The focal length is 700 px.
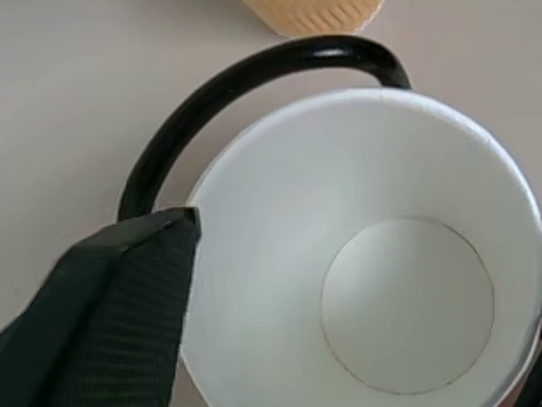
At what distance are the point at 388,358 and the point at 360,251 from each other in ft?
0.12

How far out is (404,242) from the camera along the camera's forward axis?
222 mm

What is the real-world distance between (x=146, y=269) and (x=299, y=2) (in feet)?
0.56

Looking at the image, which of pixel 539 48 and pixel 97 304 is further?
pixel 539 48

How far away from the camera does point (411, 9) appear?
0.26m

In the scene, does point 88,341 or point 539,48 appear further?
point 539,48

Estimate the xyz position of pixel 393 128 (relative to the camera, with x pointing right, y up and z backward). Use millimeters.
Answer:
(28, 17, -153)

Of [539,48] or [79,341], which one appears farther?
[539,48]

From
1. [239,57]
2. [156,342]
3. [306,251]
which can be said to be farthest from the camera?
[239,57]

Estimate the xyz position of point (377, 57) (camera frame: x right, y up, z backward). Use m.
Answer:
(0.024, 0.033, -0.152)

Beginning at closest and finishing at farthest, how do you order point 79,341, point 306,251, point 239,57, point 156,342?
point 79,341 → point 156,342 → point 306,251 → point 239,57

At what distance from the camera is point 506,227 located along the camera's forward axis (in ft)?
0.47

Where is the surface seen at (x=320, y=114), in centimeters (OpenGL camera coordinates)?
(1.1, 1.9, -14.8)

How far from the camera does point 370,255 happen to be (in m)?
0.23

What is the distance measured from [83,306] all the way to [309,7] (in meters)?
0.19

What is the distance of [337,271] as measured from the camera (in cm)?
22.7

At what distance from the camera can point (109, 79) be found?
291 millimetres

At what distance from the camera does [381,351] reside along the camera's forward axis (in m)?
0.22

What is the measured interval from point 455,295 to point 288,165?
82mm

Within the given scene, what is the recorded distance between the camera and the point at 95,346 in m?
0.07

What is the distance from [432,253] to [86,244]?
0.504 feet

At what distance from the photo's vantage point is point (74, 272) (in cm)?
7.7
